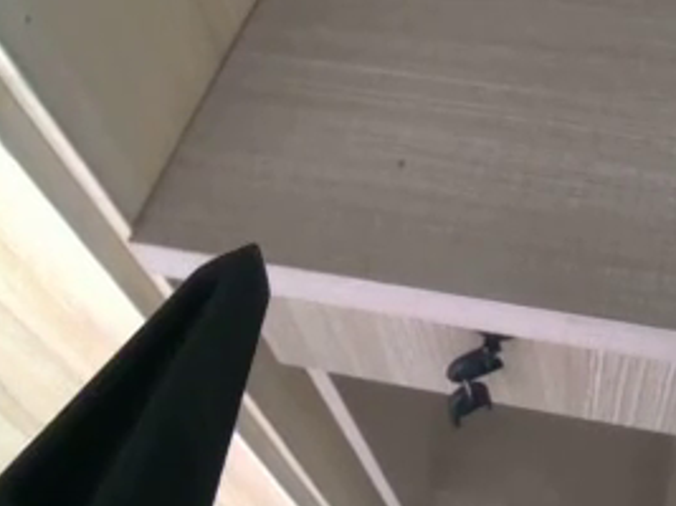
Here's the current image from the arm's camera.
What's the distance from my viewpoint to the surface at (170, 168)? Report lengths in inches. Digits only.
17.6

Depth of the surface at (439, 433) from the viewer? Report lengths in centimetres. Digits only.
91.2

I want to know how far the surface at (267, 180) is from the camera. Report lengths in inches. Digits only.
16.9

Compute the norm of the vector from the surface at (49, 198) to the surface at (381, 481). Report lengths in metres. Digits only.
0.474

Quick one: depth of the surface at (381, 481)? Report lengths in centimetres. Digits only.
76.7

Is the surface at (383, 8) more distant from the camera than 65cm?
nope

